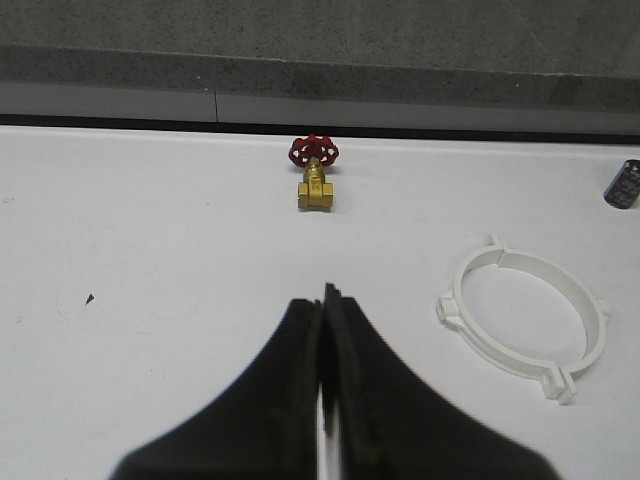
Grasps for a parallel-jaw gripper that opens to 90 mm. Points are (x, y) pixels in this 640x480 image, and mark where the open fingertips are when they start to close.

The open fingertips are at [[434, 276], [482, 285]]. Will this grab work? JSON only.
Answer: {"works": true}

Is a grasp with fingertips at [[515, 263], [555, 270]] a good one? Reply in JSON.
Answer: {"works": false, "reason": "finger_hits_object"}

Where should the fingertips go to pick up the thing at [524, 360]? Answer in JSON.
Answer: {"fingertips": [[572, 343], [609, 367]]}

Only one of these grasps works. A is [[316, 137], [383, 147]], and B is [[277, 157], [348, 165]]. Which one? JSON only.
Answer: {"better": "B", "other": "misses"}

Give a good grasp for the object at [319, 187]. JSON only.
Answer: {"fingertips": [[294, 176], [335, 182]]}

